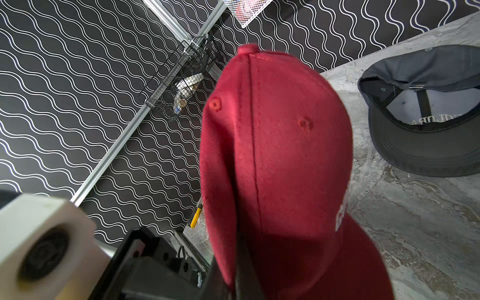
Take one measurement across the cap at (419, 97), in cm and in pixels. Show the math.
True size: about 23.3 cm
Edge pixels: (419, 50), (419, 174)
Size in the image = 174 - 50 = 124 px
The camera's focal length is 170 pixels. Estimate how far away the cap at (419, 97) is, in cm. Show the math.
Distance from the camera = focal length * true size / size in the image = 170 * 23.3 / 124 = 31.9 cm
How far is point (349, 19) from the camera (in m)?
0.480
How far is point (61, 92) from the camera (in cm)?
55.8
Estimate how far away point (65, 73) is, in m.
0.565
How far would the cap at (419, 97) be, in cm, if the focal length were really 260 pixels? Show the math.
Distance from the camera = focal length * true size / size in the image = 260 * 23.3 / 124 = 48.9 cm
